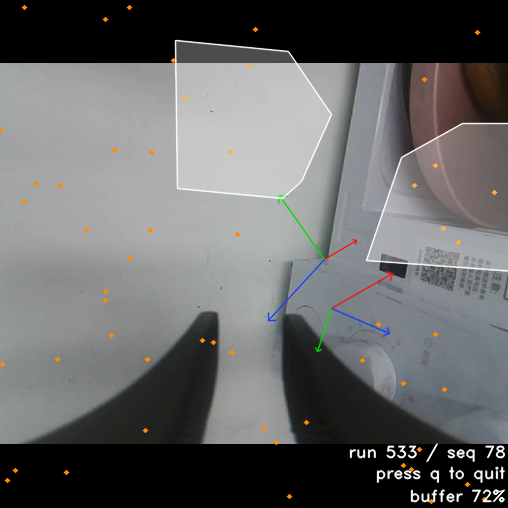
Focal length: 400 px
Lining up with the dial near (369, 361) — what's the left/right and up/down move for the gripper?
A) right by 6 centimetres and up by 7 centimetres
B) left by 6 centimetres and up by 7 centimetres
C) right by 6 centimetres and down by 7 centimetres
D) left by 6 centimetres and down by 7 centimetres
C

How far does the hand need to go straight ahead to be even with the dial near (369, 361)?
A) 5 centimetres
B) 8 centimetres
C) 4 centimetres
B

